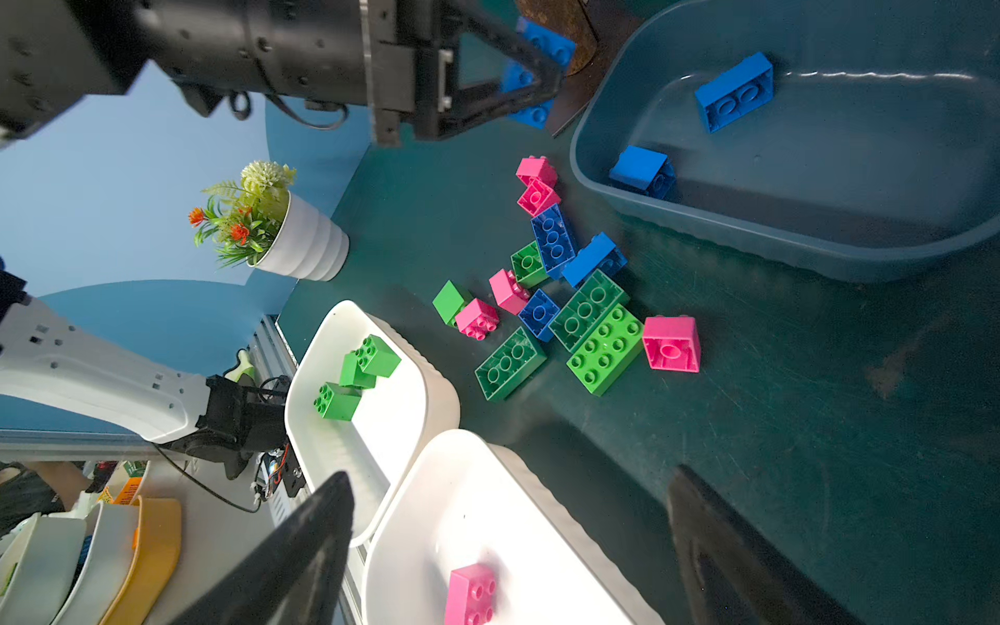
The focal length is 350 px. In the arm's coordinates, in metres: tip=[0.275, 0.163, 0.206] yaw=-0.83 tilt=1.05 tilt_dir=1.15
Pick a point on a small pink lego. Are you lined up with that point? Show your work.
Small pink lego: pixel (672, 344)
Where the gripper would land if lowered vertically: (660, 476)
Offset right in the picture ≈ 0.028 m
Offset up in the picture ≈ 0.077 m
Picture right, in the arm's axes = (cos(yaw), sin(yaw)) = (cos(-0.83), sin(-0.83)) = (0.675, -0.738)
Picture up, in the arm's axes = (-sin(yaw), cos(yaw)) = (0.738, 0.675)
Move = offset right × picture right + offset up × picture up = 0.028 × (0.675, -0.738) + 0.077 × (0.738, 0.675) = (0.076, 0.031) m
New position = tip + move = (0.275, 0.163) + (0.076, 0.031) = (0.351, 0.194) m
Length of the move = √(0.076² + 0.031²) = 0.082 m
Lined up (within 0.02 m)? 0.082 ≥ 0.02, so no
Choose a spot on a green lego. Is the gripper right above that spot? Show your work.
Green lego: pixel (512, 363)
Where the gripper would land if lowered vertically: (660, 476)
Offset right in the picture ≈ -0.107 m
Offset up in the picture ≈ 0.087 m
Picture right, in the arm's axes = (cos(yaw), sin(yaw)) = (cos(-0.83), sin(-0.83)) = (0.675, -0.738)
Picture up, in the arm's axes = (-sin(yaw), cos(yaw)) = (0.738, 0.675)
Move = offset right × picture right + offset up × picture up = -0.107 × (0.675, -0.738) + 0.087 × (0.738, 0.675) = (-0.008, 0.138) m
New position = tip + move = (0.275, 0.163) + (-0.008, 0.138) = (0.267, 0.301) m
Length of the move = √((-0.008)² + 0.138²) = 0.138 m
Lined up (within 0.02 m)? 0.138 ≥ 0.02, so no
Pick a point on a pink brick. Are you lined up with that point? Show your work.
Pink brick: pixel (477, 320)
Where the gripper would land if lowered vertically: (660, 476)
Offset right in the picture ≈ -0.143 m
Offset up in the picture ≈ 0.132 m
Picture right, in the arm's axes = (cos(yaw), sin(yaw)) = (cos(-0.83), sin(-0.83)) = (0.675, -0.738)
Picture up, in the arm's axes = (-sin(yaw), cos(yaw)) = (0.738, 0.675)
Move = offset right × picture right + offset up × picture up = -0.143 × (0.675, -0.738) + 0.132 × (0.738, 0.675) = (0.001, 0.195) m
New position = tip + move = (0.275, 0.163) + (0.001, 0.195) = (0.276, 0.358) m
Length of the move = √(0.001² + 0.195²) = 0.195 m
Lined up (within 0.02 m)? 0.195 ≥ 0.02, so no
